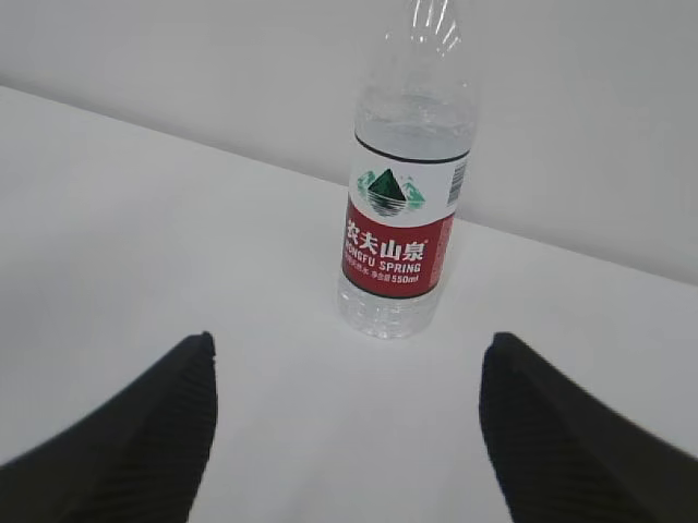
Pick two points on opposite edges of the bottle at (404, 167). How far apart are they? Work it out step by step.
Real size ~ 5.9 cm
Endpoints: (353, 162), (464, 174)
Apparent size = sqrt((464 - 353)**2 + (174 - 162)**2) = 112 px
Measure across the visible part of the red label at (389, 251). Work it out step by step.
Real size ~ 5.9 cm
Endpoints: (343, 245), (443, 259)
Apparent size = sqrt((443 - 343)**2 + (259 - 245)**2) = 101 px
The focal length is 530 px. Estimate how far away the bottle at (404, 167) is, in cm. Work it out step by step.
Distance = focal length * real size / apparent size = 530 * 5.9 / 112 = 27.9 cm
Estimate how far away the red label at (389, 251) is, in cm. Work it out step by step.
Distance = focal length * real size / apparent size = 530 * 5.9 / 101 = 31.0 cm
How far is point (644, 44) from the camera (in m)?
0.367
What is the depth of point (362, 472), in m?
0.258
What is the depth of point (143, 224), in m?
0.423
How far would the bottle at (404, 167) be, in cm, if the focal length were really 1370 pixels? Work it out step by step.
Distance = focal length * real size / apparent size = 1370 * 5.9 / 112 = 72.2 cm
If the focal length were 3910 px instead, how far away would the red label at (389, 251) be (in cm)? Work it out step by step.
Distance = focal length * real size / apparent size = 3910 * 5.9 / 101 = 228.4 cm
